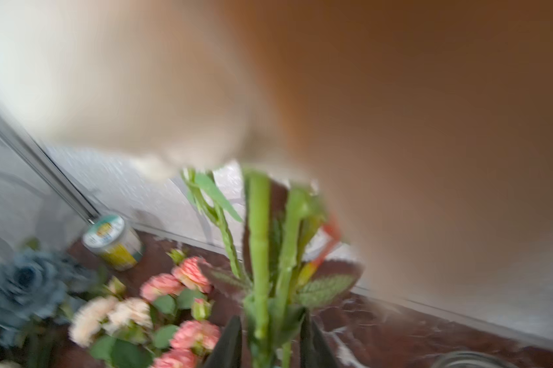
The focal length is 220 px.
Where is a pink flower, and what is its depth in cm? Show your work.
Location: (188, 274)
Edges: (182, 261), (211, 287)
Apparent size = sqrt((211 - 182)^2 + (287 - 261)^2) = 39 px
Actual size ≈ 7.2 cm
Depth = focal length * actual size / apparent size = 220 * 7.2 / 39 = 40.6 cm
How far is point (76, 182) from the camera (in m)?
0.560
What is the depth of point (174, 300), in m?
0.400
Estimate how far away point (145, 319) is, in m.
0.376
